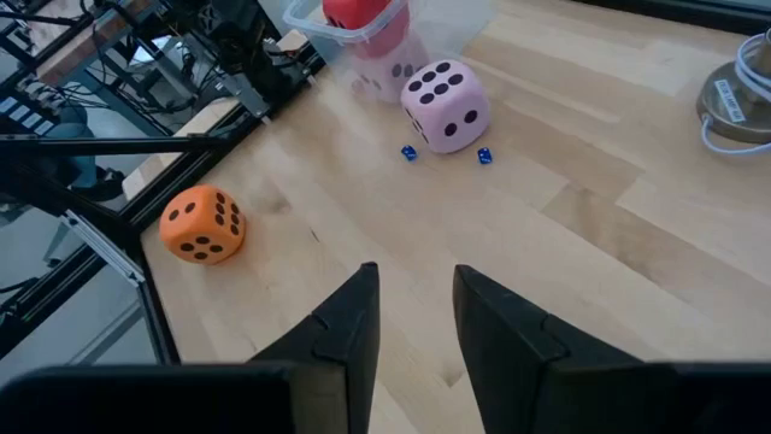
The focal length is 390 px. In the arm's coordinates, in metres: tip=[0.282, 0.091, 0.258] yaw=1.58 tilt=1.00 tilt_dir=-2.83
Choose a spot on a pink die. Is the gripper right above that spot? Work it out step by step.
Pink die: pixel (446, 103)
Going straight down, the gripper lands at: (536, 401)
Error right in the picture: about -0.028 m
Error up in the picture: about 0.288 m
Picture right, in the arm's axes = (cos(yaw), sin(yaw)) = (cos(1.58), sin(1.58)) = (-0.009, 1.000)
Picture up, in the arm's axes = (-sin(yaw), cos(yaw)) = (-1.000, -0.009)
Move = error right * picture right + error up * picture up = -0.028 * (-0.009, 1.000) + 0.288 * (-1.000, -0.009) = (-0.288, -0.031) m
Target = tip + move = (0.282, 0.091) + (-0.288, -0.031) = (-0.006, 0.060) m
Length of the move = sqrt((-0.288)^2 + (-0.031)^2) = 0.290 m
Lined up (within 0.02 m)? 0.290 >= 0.02, so no
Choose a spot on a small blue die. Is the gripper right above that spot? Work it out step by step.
Small blue die: pixel (486, 157)
Going straight down, the gripper lands at: (536, 401)
Error right in the picture: about -0.005 m
Error up in the picture: about 0.257 m
Picture right, in the arm's axes = (cos(yaw), sin(yaw)) = (cos(1.58), sin(1.58)) = (-0.009, 1.000)
Picture up, in the arm's axes = (-sin(yaw), cos(yaw)) = (-1.000, -0.009)
Move = error right * picture right + error up * picture up = -0.005 * (-0.009, 1.000) + 0.257 * (-1.000, -0.009) = (-0.257, -0.007) m
Target = tip + move = (0.282, 0.091) + (-0.257, -0.007) = (0.025, 0.084) m
Length of the move = sqrt((-0.257)^2 + (-0.007)^2) = 0.257 m
Lined up (within 0.02 m)? 0.257 >= 0.02, so no
